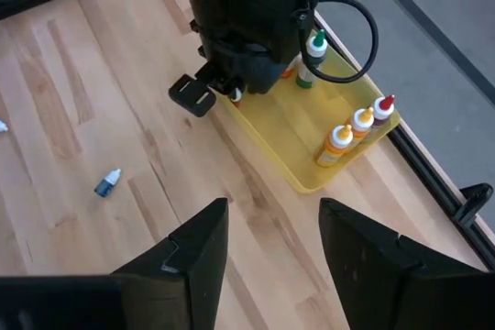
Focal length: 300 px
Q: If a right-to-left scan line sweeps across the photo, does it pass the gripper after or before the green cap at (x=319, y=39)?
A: after
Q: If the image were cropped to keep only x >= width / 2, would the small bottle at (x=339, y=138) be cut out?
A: no
